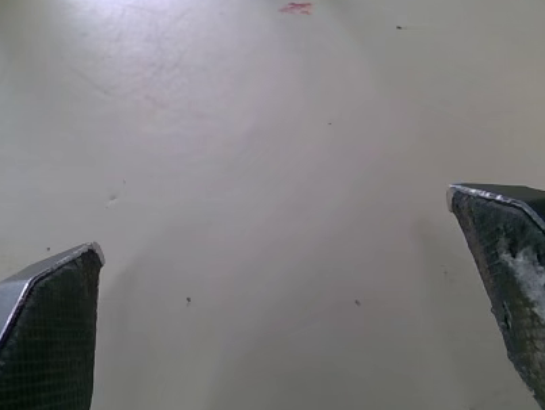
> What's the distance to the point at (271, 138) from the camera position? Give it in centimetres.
The point at (271, 138) sits about 15.9 cm away.
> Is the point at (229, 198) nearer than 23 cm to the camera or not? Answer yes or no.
Yes.
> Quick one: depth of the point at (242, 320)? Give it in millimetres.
Roughly 121 mm from the viewpoint.
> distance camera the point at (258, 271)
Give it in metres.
I'd estimate 0.129 m.
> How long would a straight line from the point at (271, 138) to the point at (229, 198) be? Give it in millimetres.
roughly 25 mm
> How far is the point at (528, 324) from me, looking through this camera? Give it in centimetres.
Roughly 8.0 cm.
